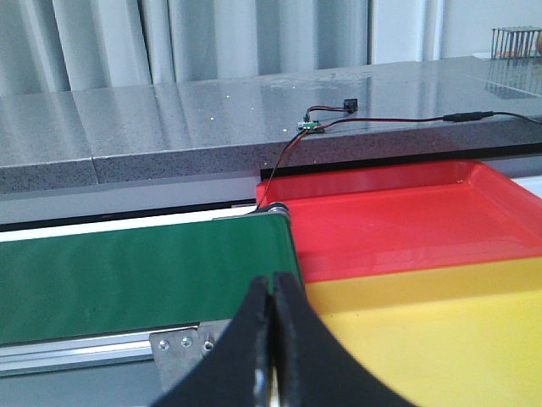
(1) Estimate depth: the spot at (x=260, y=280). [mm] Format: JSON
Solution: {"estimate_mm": 113}
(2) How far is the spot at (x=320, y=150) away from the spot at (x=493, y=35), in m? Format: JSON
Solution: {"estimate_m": 0.748}
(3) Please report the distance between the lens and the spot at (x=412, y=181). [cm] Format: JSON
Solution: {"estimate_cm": 60.5}
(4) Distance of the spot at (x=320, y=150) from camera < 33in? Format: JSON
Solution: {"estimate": true}
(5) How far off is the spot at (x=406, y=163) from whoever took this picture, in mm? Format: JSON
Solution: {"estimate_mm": 604}
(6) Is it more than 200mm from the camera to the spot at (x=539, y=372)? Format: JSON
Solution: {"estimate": true}
